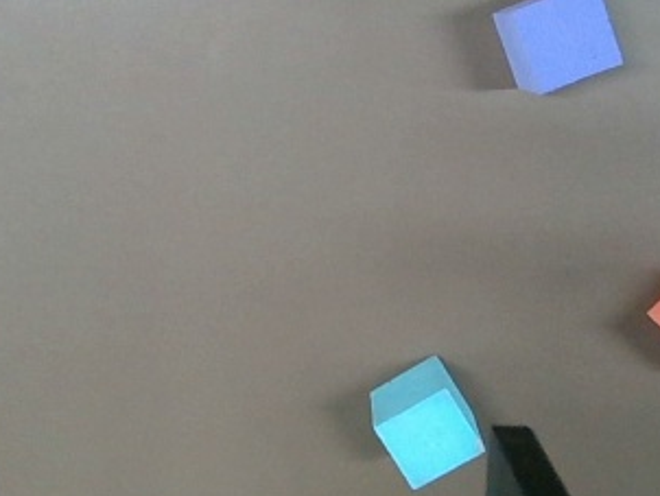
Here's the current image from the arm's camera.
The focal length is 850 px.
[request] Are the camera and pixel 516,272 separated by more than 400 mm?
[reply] yes
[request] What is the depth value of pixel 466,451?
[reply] Estimated at 640 mm.
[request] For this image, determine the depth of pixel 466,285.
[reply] I'd say 669 mm.
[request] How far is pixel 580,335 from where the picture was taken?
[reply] 682 mm, roughly.
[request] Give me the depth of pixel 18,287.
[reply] Roughly 666 mm.
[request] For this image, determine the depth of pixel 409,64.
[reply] Roughly 620 mm.
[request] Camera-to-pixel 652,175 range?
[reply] Around 647 mm.
